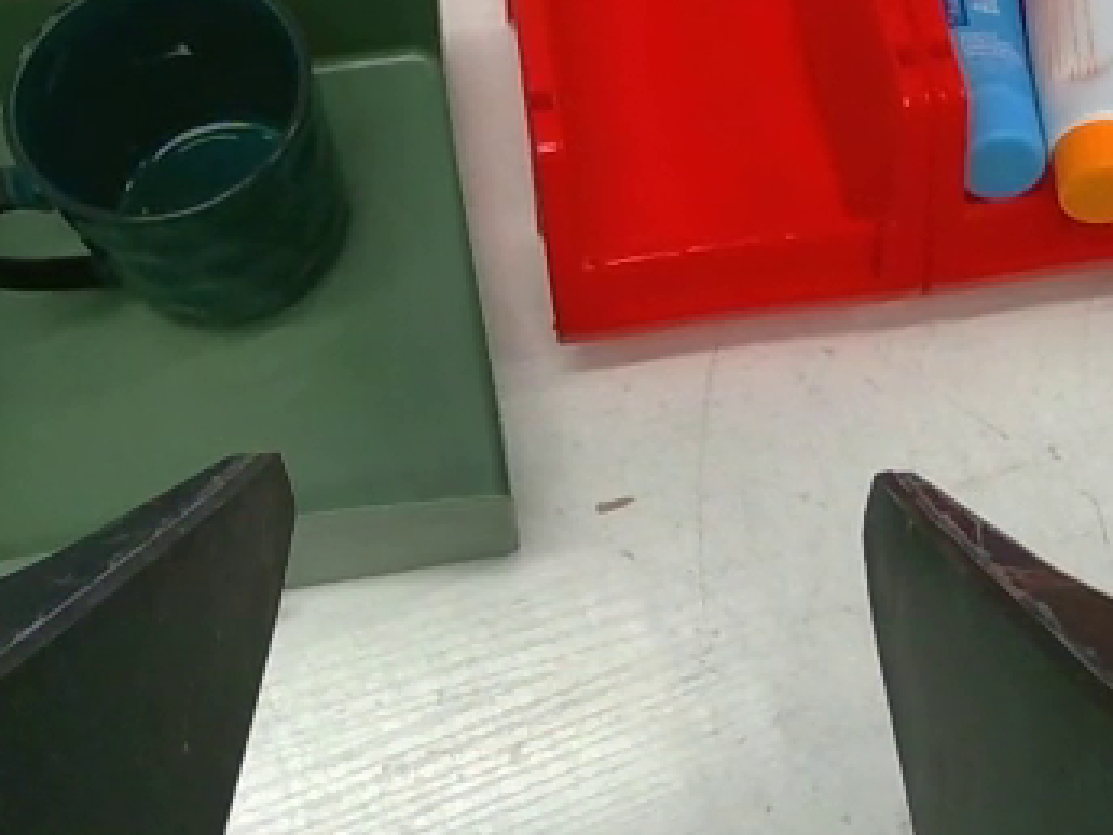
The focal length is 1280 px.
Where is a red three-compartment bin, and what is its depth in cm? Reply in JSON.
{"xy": [739, 72], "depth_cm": 46.5}
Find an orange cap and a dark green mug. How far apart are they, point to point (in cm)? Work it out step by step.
Orange cap: at (1098, 156), depth ~ 38.0 cm
Dark green mug: at (163, 124), depth ~ 43.2 cm
Difference in the image plane ~ 29.9 cm
Depth difference = 43.2 - 38.0 = 5.2 cm
Straight-line distance = sqrt(difference in the image plane**2 + depth difference**2) = sqrt(29.9**2 + 5.2**2) = 30.3 cm
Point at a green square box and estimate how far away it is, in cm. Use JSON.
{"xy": [14, 422], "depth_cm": 41.3}
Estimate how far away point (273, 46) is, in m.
0.394
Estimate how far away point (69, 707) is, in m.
0.093
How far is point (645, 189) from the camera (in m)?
0.444
